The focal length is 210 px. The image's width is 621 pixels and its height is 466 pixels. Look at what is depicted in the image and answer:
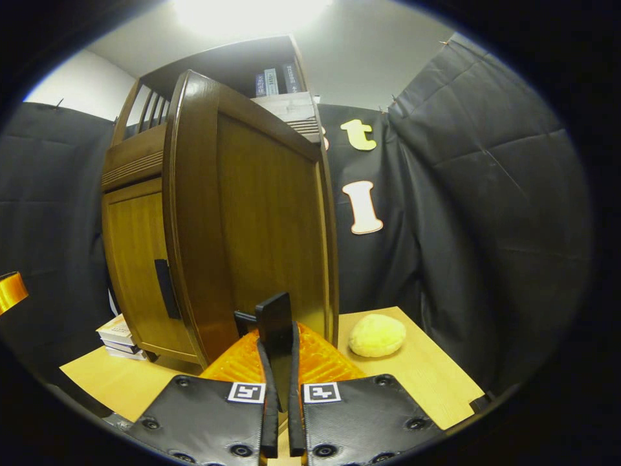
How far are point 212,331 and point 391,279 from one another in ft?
3.92

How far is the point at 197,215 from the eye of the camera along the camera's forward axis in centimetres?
12.4

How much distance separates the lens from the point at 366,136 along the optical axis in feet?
3.86

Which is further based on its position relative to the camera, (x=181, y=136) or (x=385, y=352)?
(x=385, y=352)

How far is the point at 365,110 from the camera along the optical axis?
1.21m

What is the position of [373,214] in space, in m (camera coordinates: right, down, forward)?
(0.361, -0.118, 1.145)

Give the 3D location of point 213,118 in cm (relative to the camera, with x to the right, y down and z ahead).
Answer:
(-7.4, -10.6, 13.1)

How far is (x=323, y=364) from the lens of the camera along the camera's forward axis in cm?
8.4

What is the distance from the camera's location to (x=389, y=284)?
3.797ft

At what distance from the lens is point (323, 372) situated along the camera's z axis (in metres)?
0.08

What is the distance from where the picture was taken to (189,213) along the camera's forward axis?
0.390ft

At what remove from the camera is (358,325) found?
614mm

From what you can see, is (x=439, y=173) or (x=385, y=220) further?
(x=385, y=220)

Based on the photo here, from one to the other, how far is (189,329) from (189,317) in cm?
1.3

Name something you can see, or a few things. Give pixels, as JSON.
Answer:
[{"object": "table", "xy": [424, 382]}]

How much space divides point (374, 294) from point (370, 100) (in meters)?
1.55

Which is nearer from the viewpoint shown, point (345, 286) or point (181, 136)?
point (181, 136)
